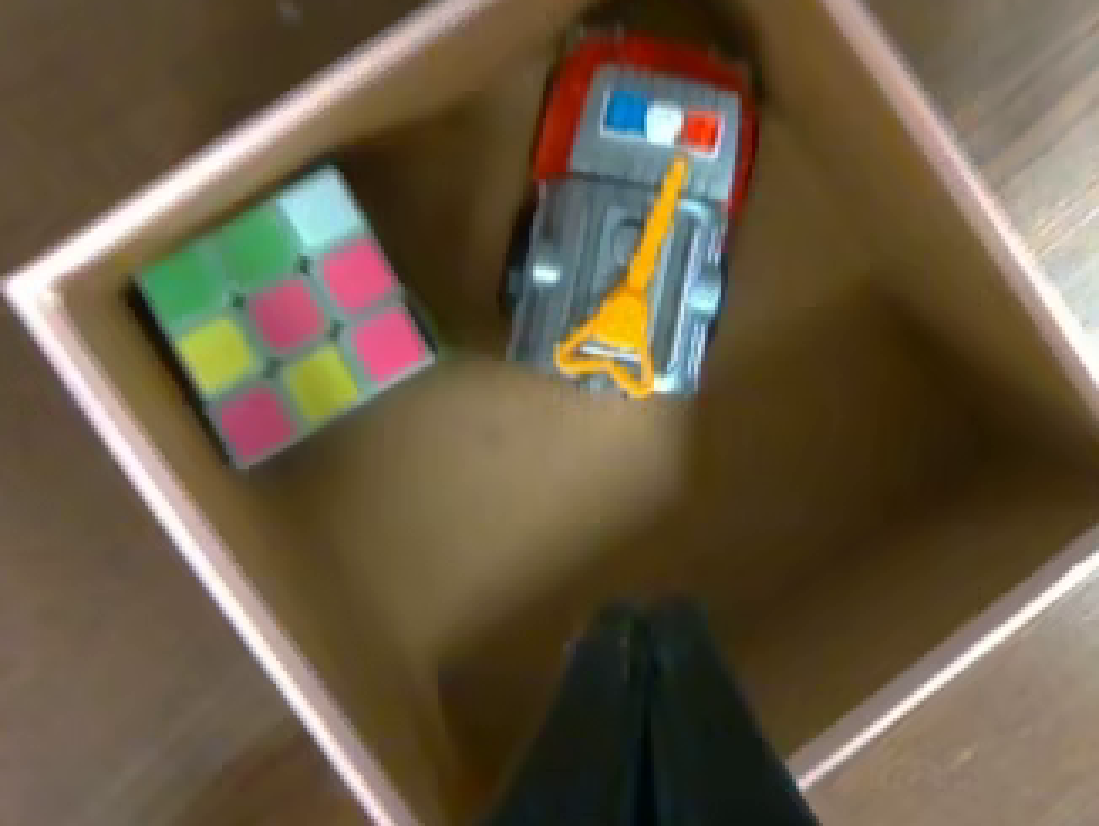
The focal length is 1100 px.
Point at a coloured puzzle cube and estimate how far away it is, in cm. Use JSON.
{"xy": [274, 298], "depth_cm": 26.9}
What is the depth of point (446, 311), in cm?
33.3
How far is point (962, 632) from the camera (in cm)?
24.5
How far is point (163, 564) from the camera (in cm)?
32.2
